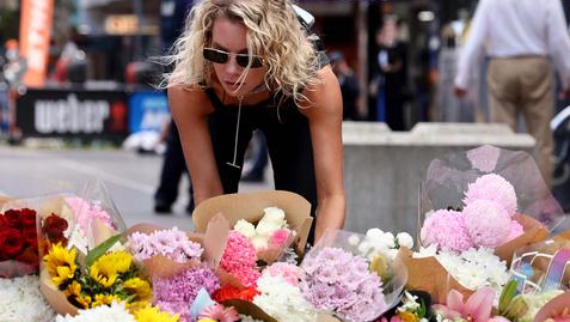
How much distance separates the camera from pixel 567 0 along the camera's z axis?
26497mm

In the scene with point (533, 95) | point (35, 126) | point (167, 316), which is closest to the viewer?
point (167, 316)

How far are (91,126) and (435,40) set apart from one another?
330 inches

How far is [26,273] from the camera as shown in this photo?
6.91 m

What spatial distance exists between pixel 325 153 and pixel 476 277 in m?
2.30

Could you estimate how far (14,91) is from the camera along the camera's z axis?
48712mm

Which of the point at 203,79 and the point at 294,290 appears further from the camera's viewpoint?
the point at 203,79

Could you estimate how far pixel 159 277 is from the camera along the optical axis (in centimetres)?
696

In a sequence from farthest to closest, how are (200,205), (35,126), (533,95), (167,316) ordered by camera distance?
(35,126), (533,95), (200,205), (167,316)

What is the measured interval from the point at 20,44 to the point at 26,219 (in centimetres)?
4430

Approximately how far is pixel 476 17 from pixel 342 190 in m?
11.6

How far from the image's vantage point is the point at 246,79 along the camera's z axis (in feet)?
28.6

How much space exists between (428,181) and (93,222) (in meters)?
1.34

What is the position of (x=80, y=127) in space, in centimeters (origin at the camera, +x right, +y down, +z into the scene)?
(-358, -59, 4857)

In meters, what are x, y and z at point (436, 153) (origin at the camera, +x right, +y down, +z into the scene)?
(1.03, -0.05, 18.85)

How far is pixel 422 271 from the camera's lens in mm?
6993

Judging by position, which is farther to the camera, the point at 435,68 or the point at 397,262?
the point at 435,68

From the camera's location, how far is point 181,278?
6993 mm

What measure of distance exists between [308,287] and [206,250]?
23.4 inches

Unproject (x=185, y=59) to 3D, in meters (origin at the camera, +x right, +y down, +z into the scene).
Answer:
(-0.32, -0.33, 9.08)

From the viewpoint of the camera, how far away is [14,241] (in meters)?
6.77

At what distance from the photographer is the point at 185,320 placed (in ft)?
22.6
